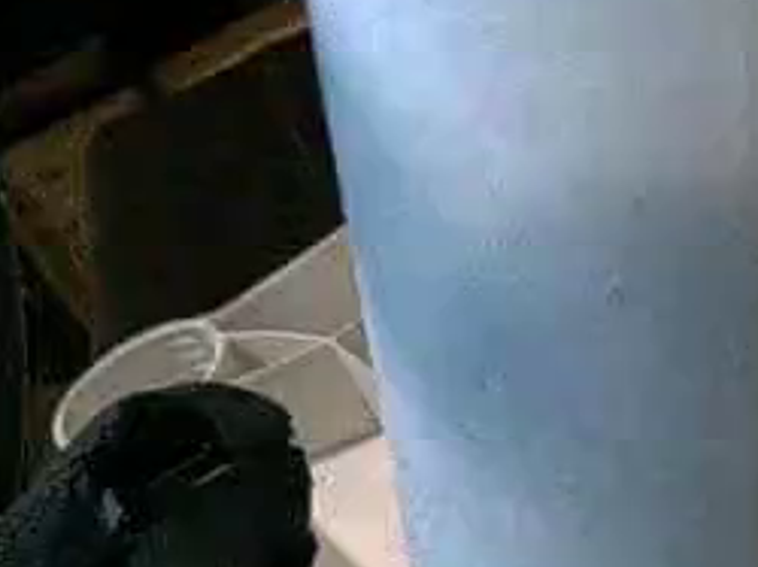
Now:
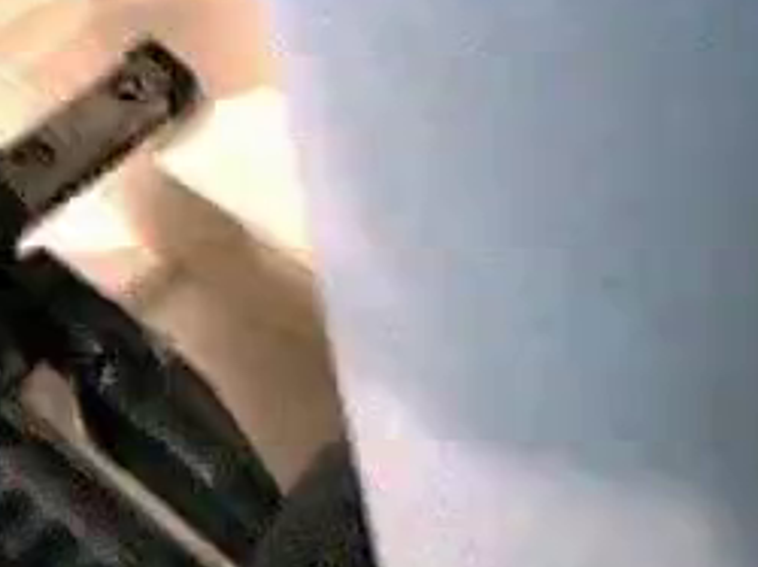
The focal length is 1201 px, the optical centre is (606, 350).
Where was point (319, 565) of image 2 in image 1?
on the gripper
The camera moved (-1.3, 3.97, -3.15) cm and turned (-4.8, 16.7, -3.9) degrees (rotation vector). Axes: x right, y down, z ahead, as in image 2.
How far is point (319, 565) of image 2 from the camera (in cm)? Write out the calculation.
Match in image 1: it moves with the camera, so can't triangulate
Depth by eye: about 8.4 cm
